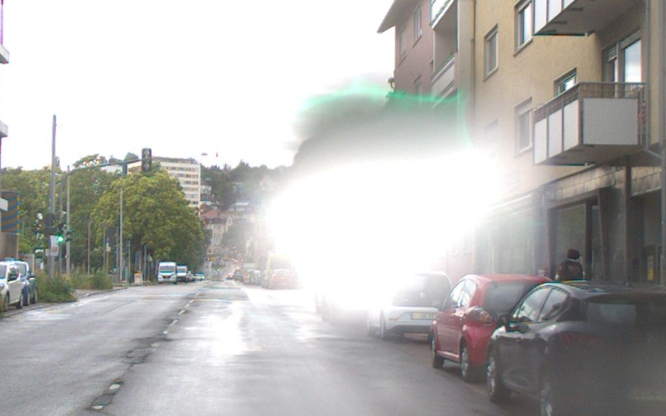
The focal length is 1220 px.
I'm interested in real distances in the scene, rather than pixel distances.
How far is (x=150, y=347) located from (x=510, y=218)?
46.5ft

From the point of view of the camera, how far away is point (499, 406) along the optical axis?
14.4 meters

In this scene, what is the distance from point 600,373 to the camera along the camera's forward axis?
38.8 feet

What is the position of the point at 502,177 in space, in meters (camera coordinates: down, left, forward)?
(-0.81, -4.87, 35.57)

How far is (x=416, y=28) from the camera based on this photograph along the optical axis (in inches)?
2073

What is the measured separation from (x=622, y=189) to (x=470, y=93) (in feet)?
48.5

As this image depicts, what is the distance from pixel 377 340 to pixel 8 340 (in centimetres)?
775

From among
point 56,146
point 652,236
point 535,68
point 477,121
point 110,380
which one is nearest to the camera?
point 110,380

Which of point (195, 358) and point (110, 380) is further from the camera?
point (195, 358)

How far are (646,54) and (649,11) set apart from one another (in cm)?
78

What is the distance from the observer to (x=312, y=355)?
2143 cm

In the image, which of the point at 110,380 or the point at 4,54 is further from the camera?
the point at 4,54

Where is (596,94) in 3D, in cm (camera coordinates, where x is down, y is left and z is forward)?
(-201, -492, 2328)

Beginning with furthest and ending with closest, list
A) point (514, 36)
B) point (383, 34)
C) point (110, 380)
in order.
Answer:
point (383, 34)
point (514, 36)
point (110, 380)

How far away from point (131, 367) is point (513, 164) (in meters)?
18.4

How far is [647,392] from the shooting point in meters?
11.7

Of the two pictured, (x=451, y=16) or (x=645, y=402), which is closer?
(x=645, y=402)

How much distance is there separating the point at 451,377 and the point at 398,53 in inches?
1599

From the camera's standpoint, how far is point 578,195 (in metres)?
28.1

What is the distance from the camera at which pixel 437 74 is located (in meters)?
44.2

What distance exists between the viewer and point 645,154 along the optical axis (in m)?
24.1

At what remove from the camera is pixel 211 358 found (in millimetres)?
19922

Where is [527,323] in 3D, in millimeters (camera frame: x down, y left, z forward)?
(1261, -2210, 14047)
